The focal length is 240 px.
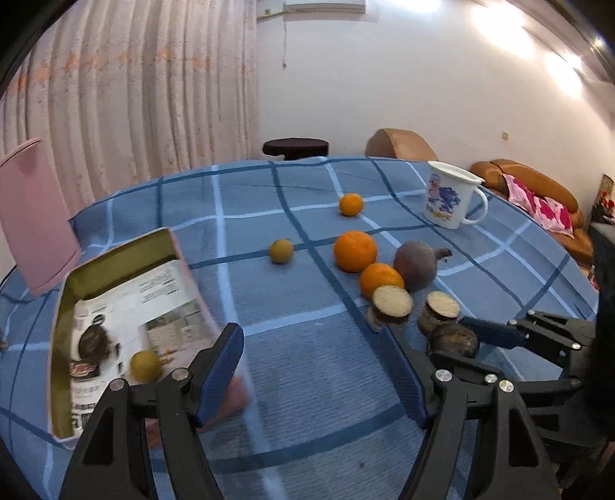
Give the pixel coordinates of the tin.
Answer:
(65, 308)

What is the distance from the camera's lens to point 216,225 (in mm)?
314

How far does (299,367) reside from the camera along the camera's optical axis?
6.36 inches

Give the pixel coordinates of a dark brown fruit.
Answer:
(92,340)

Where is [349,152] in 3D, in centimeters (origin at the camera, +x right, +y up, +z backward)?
(42.7, 123.0, -234.3)

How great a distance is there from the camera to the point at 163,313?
0.620ft

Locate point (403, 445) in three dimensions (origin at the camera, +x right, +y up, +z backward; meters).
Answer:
(0.060, -0.116, -0.111)

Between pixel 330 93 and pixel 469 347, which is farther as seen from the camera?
pixel 330 93

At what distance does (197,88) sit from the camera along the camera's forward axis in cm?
117.3

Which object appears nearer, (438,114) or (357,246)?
(357,246)

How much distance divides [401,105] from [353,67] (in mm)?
639

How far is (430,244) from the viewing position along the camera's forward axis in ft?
0.995

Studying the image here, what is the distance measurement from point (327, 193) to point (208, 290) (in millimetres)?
272

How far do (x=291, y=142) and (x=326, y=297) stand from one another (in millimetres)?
2145

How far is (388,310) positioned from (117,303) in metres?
0.269

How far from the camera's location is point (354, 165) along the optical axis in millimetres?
431

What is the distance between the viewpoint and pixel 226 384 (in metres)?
0.088

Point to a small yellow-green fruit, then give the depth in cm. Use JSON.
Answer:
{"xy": [145, 365], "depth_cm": 12.5}

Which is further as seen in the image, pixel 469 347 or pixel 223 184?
pixel 223 184

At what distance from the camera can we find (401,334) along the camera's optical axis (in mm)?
102
